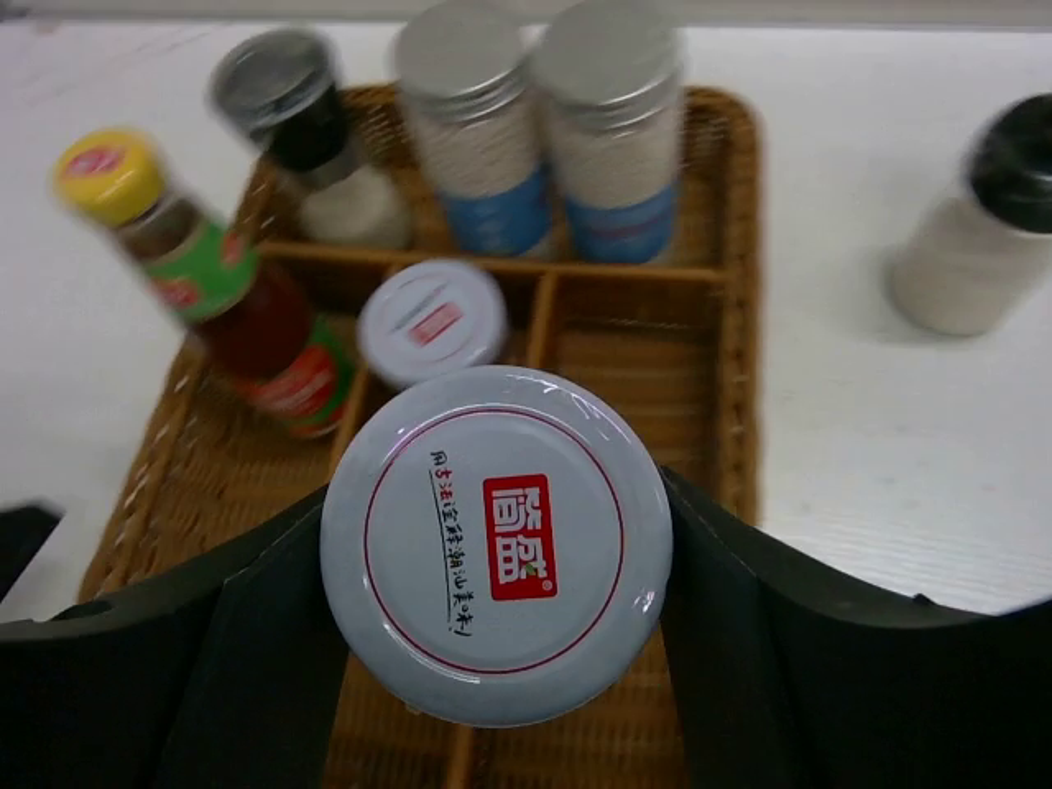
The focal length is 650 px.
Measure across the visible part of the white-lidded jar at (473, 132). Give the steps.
Real span ~ 5.4 cm
Edges: (415, 143), (535, 121)
Apparent span = sqrt((535 - 415)**2 + (143 - 121)**2) = 122 px
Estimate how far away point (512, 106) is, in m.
0.267
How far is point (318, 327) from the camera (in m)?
0.304
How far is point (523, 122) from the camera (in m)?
0.278
